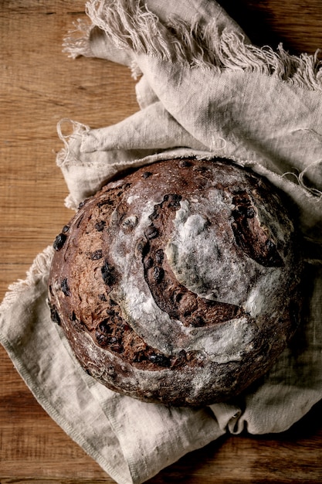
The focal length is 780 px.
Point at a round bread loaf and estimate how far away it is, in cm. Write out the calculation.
Pixel: (178, 282)
Edges: (72, 347), (287, 215)
Size in the image = sqrt((287 - 72)^2 + (347 - 215)^2) = 252 px
Real size: about 22.0 cm
Distance from the camera = focal length * real size / size in the image = 780 * 22.0 / 252 = 68.1 cm
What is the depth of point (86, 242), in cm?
69.9
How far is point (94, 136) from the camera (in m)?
0.780
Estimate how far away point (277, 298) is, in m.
0.688
